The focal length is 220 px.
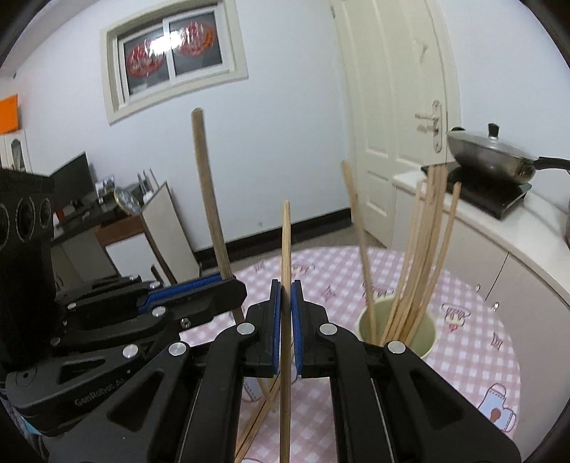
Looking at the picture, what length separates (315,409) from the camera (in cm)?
18.5

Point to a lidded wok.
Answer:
(492, 151)

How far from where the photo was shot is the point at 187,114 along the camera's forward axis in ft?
3.906

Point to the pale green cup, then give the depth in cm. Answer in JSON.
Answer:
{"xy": [429, 329], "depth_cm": 15.1}

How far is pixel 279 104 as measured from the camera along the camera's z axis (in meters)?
1.304

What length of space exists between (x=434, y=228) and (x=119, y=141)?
1.692m

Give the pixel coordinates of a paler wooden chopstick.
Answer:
(285, 321)

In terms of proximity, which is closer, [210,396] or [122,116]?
[210,396]

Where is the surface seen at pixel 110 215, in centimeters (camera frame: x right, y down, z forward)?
(-81.5, -7.8, 80.1)

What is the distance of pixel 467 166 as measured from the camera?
1.399ft

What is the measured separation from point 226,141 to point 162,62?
31.78 inches

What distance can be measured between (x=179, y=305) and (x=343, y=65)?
5.515ft

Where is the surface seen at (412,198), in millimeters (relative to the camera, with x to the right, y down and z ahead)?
(337, -89, 507)

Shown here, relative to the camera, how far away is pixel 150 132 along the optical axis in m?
1.165

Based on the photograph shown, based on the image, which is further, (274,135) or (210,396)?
(274,135)

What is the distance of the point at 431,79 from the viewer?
0.632 meters

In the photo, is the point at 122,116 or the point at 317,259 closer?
the point at 317,259

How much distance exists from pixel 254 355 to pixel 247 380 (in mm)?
218

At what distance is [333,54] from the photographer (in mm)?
1172

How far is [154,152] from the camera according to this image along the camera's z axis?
122.9cm
